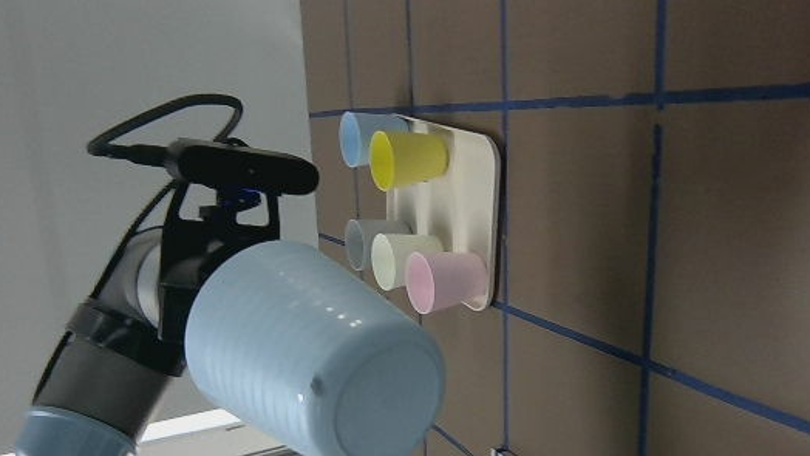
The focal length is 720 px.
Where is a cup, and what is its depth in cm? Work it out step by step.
Location: (441, 280)
Endpoints: (407, 284), (486, 280)
Size in pixels = √((486 − 407)² + (284 − 280)²) = 79 px
Real size ≈ 10.2 cm
Depth = focal length × real size / size in pixels = 720 × 10.2 / 79 = 93.0 cm
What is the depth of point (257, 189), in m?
0.413
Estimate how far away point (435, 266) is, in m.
0.867
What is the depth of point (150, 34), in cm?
193.6
